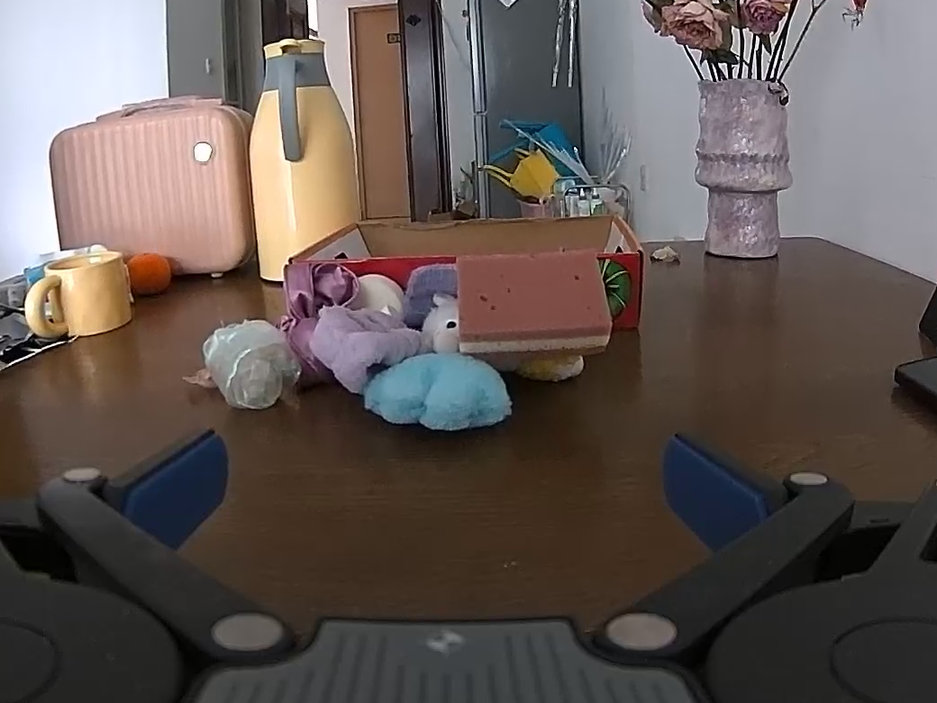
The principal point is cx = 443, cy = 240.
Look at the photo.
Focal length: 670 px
Taking the camera as the origin, where is the blue plush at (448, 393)? Express it as x, y, z in cm along x forward, y right, z up.
=> (40.4, 0.0, -7.2)
Tell me the coordinates of the pink-brown sponge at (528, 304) in the camera's frame of reference, where the axes are x forward, y right, z up, in cm.
=> (44.6, 5.3, -2.0)
